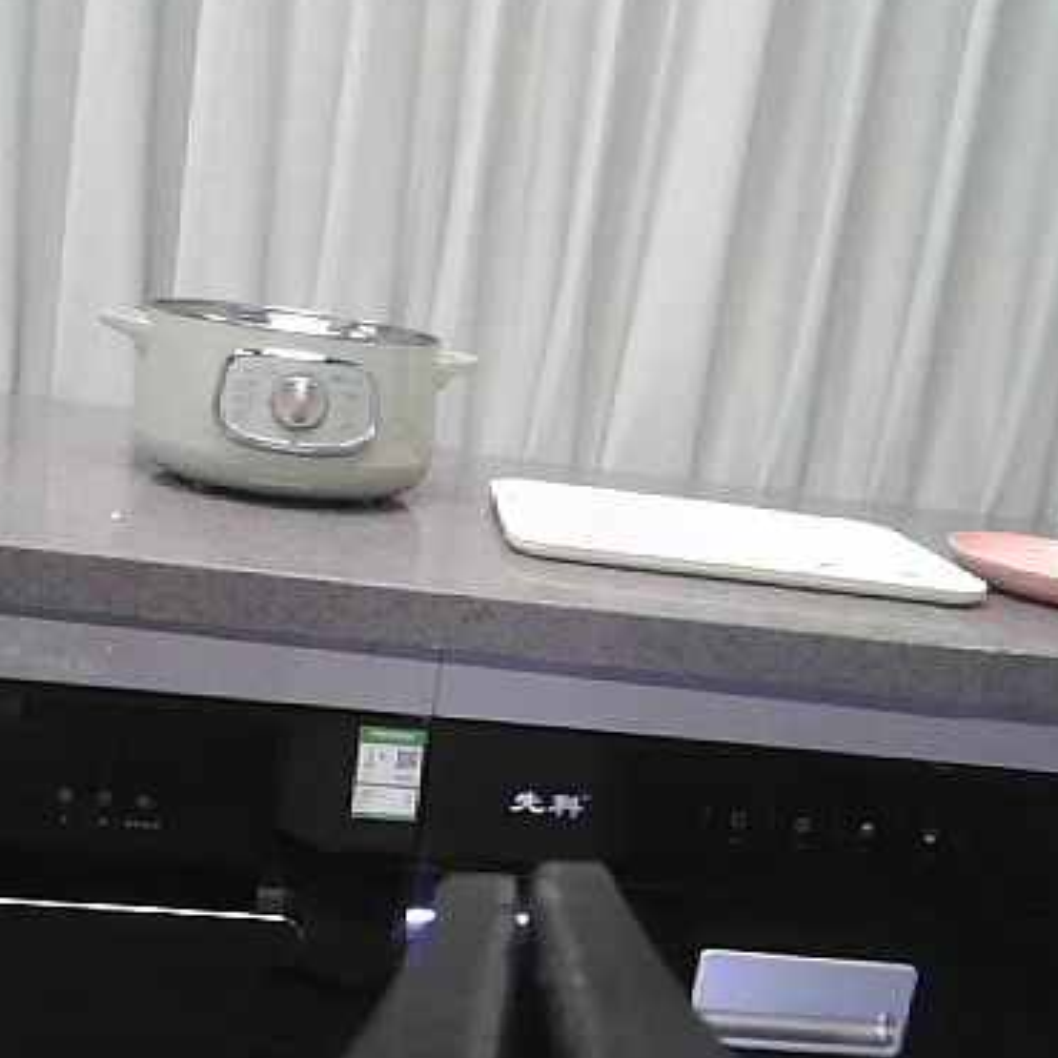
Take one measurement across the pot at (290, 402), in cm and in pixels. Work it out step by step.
Actual size ≈ 23.2 cm
Edge pixels: (137, 381), (435, 423)
Apparent size = √((435 - 137)² + (423 - 381)²) = 301 px
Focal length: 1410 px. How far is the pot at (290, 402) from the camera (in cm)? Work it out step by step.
Depth = focal length · actual size / apparent size = 1410 · 23.2 / 301 = 108.7 cm
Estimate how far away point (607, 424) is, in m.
1.543
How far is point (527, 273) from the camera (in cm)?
149.7
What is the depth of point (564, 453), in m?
1.537
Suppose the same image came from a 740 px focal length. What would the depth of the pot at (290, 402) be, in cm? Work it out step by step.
Depth = focal length · actual size / apparent size = 740 · 23.2 / 301 = 57.0 cm
